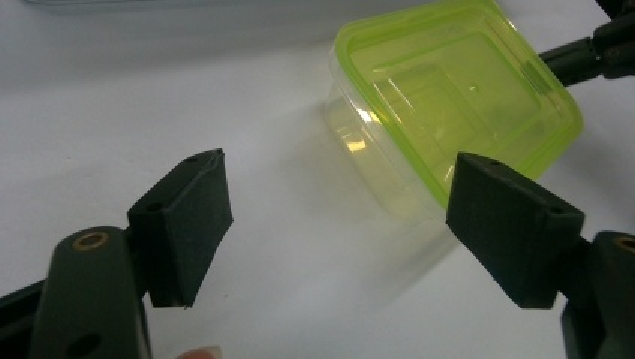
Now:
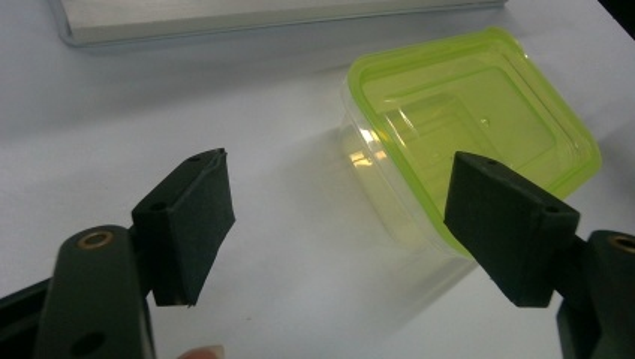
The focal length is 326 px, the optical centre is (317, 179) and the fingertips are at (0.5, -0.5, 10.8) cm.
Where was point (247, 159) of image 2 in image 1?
[234, 136]
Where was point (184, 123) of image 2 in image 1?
[166, 96]
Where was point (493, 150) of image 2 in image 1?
[479, 119]
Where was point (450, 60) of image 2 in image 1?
[437, 28]
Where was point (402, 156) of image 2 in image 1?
[396, 127]
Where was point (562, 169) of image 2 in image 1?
[545, 135]
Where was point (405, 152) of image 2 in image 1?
[399, 122]
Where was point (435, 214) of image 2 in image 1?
[433, 184]
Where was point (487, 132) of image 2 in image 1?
[474, 101]
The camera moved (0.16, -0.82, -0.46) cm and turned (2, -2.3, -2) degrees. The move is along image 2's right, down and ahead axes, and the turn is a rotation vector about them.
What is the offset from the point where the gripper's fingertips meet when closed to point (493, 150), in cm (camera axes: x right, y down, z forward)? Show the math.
Match in image 1: (479, 119)
Lens distortion: small
With the camera's turn undone = (479, 119) rotated by (-2, 2.3, 2) degrees = (497, 136)
Shift in y = 136 − 150 = -14 px
Pixels from centre = 136 − 179 = -43 px
Depth = (focal length × move down − pixels from centre × move ahead) / shift = (326 × (-0.82) − (-43) × (-0.46)) / (-14) = (-267.32 − 19.78) / (-14) = -287.1 / (-14) = 20.5 cm
Right of the camera = (x − centre x) × depth / focal length = (493 − 317) × 20.5 / 326 = 11.1 cm
Down from the camera = (y − centre y) × depth / focal length = (150 − 179) × 20.5 / 326 = -1.8 cm
Offset = (right, down, depth) − fingertips = (11.1, -1.8, 20.5) − (0.5, -0.5, 10.8) = (10.6, -1.3, 9.7) cm
Between the fingers? no
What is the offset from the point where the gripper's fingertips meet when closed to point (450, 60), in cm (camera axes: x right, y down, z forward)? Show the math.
Match in image 1: (437, 28)
Lens distortion: small
With the camera's turn undone = (437, 28) rotated by (-2, 2.3, 2) degrees = (455, 44)
Shift in y = 44 − 60 = -16 px
Pixels from centre = 44 − 179 = -135 px
Depth = (focal length × move down − pixels from centre × move ahead) / shift = (326 × (-0.82) − (-135) × (-0.46)) / (-16) = (-267.32 − 62.1) / (-16) = -329.42 / (-16) = 20.6 cm
Right of the camera = (x − centre x) × depth / focal length = (450 − 317) × 20.6 / 326 = 8.4 cm
Down from the camera = (y − centre y) × depth / focal length = (60 − 179) × 20.6 / 326 = -7.5 cm
Offset = (right, down, depth) − fingertips = (8.4, -7.5, 20.6) − (0.5, -0.5, 10.8) = (7.9, -7.0, 9.8) cm
Between the fingers? no
